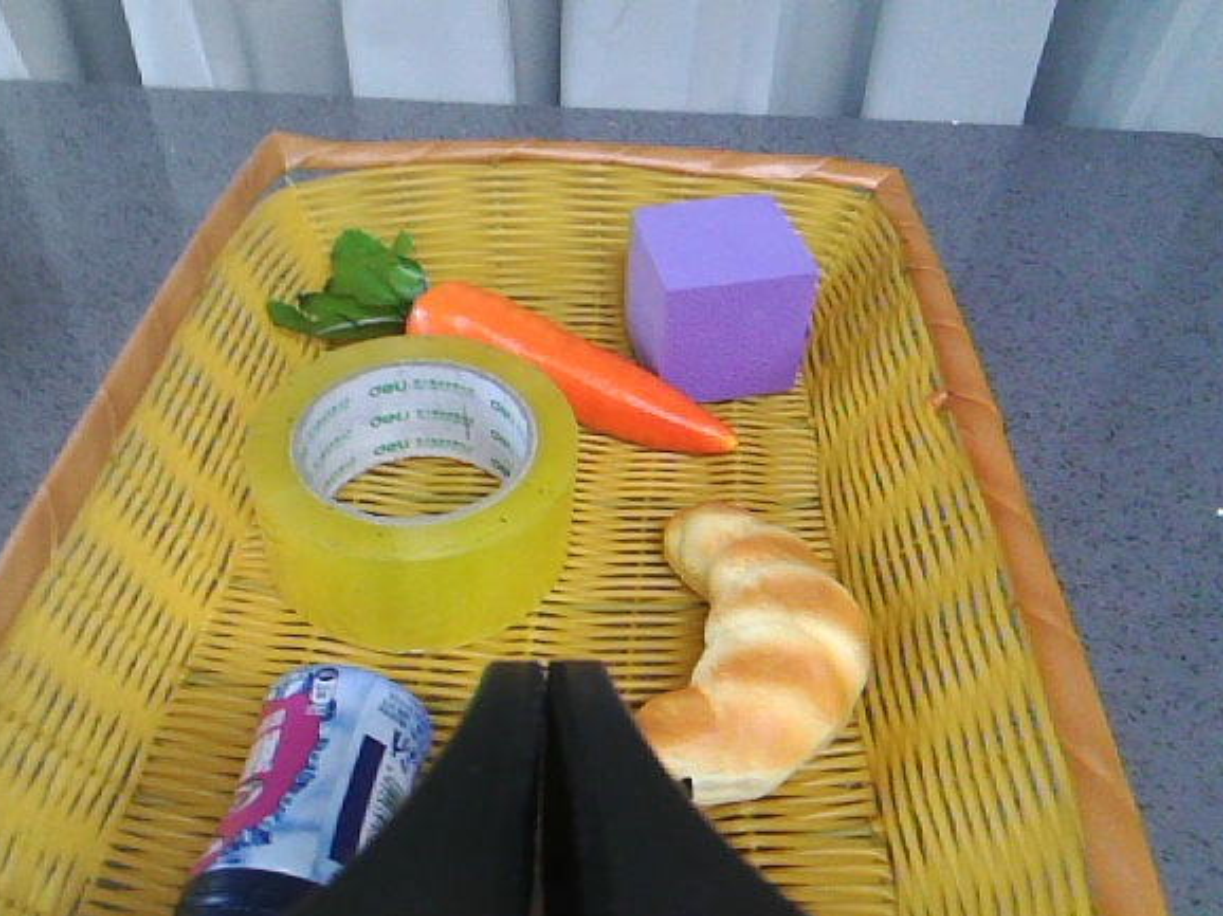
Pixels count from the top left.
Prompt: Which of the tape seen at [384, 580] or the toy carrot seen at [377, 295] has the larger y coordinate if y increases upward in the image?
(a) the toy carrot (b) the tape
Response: a

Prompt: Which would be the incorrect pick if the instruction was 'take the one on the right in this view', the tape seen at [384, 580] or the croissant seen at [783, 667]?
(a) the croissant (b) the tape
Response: b

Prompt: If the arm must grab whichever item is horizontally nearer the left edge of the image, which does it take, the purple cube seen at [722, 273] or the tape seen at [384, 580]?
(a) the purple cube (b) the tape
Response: b

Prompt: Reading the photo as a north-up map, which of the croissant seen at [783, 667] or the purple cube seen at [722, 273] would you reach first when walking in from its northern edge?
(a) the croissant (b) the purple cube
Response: b

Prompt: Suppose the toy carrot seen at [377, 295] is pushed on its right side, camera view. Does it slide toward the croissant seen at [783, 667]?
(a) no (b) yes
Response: a

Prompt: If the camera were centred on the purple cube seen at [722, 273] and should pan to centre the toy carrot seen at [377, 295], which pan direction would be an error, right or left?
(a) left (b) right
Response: b

